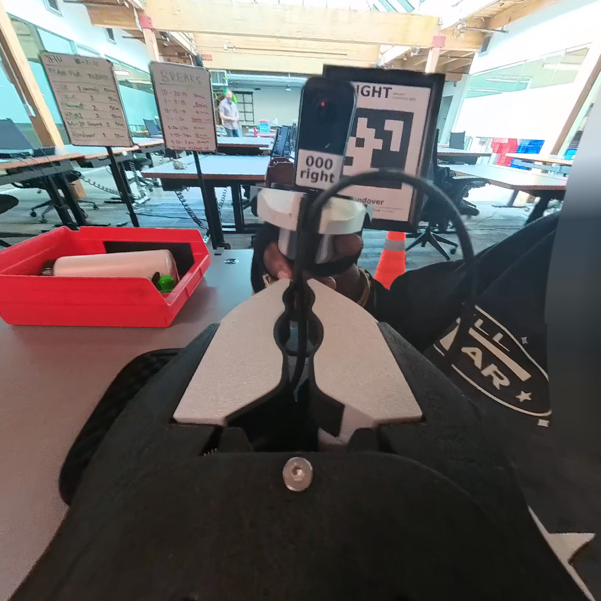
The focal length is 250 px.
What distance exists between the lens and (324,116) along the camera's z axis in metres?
0.204

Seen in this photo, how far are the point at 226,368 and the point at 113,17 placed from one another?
314.40 inches

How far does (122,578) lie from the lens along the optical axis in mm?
38

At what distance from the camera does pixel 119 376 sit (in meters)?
0.316

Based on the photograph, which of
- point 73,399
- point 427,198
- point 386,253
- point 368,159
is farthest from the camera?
point 427,198

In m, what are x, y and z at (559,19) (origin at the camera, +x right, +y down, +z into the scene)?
(4.009, -4.349, 3.908)

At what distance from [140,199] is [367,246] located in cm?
345.0

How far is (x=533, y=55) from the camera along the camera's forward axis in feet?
14.016

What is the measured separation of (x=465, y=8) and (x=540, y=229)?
6.940 m

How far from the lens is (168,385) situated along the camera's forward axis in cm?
7.2

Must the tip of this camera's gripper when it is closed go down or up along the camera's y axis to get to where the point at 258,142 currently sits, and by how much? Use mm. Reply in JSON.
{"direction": "up", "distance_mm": 1688}

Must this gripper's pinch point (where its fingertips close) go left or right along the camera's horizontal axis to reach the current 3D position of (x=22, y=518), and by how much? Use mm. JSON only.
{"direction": "left", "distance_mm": 237}

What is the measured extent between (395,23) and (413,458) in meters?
7.141

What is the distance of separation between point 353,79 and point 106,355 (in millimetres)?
676

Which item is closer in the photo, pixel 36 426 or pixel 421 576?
pixel 421 576

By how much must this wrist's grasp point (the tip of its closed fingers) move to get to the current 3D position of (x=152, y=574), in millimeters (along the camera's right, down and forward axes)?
(-22, 51, -105)

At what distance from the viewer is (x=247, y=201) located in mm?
3301

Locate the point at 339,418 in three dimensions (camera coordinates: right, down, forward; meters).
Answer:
(0.010, 0.032, 0.068)

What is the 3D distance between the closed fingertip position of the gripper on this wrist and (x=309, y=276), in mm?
8

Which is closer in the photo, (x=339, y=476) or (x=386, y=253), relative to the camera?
(x=339, y=476)

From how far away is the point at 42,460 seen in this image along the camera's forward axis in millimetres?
253

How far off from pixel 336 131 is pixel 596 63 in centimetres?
590.5

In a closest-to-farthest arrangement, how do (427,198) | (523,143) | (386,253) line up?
(386,253), (427,198), (523,143)

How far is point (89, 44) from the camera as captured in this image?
4.800 m

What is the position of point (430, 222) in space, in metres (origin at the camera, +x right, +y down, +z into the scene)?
(1.164, -0.698, 2.261)

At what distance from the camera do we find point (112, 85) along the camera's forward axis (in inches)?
43.90

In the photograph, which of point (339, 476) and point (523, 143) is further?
point (523, 143)
